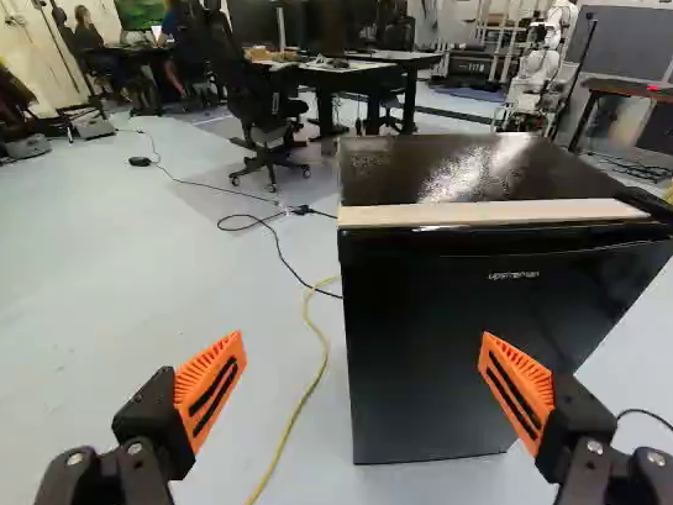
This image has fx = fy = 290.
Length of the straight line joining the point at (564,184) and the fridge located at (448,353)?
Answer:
328 mm
